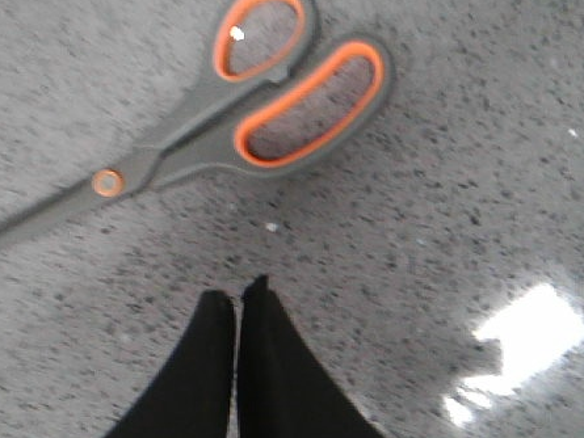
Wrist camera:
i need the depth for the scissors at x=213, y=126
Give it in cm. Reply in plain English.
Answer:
The distance from the camera to the scissors at x=213, y=126 is 26 centimeters.
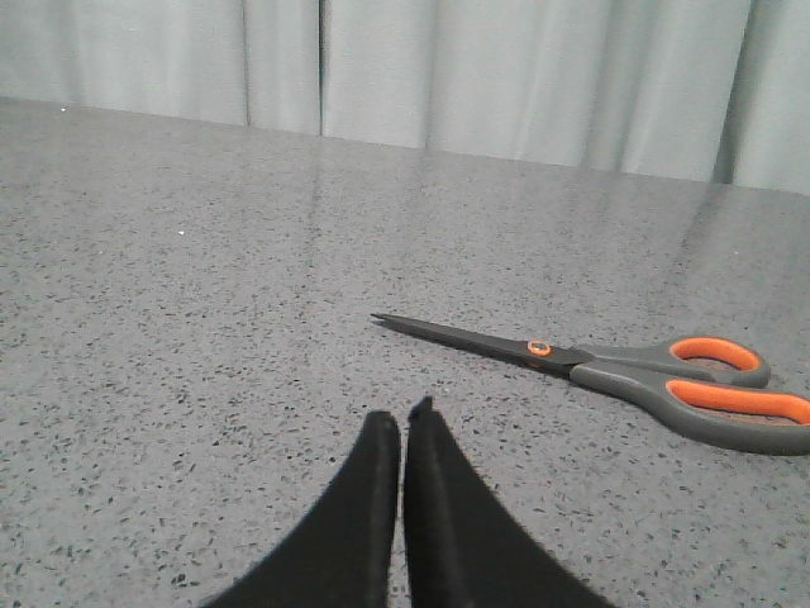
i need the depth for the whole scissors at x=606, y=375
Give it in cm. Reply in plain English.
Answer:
The distance from the camera to the whole scissors at x=606, y=375 is 27 centimeters.
